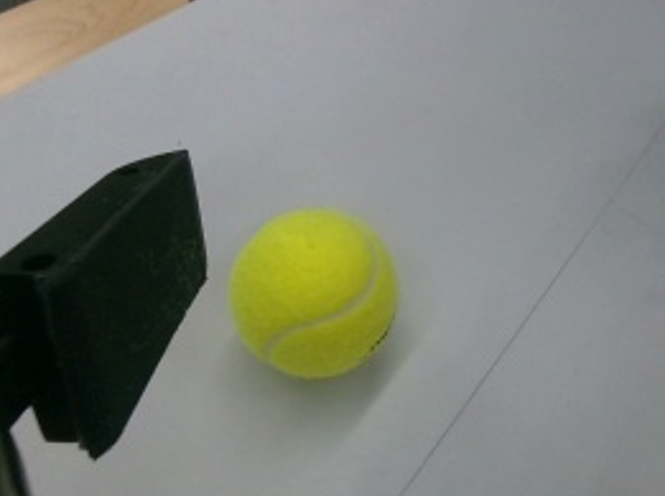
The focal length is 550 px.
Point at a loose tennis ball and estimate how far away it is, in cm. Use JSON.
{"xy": [314, 291], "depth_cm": 19.3}
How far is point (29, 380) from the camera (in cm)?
6.5
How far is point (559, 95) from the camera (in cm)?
36.7
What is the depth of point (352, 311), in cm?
19.8
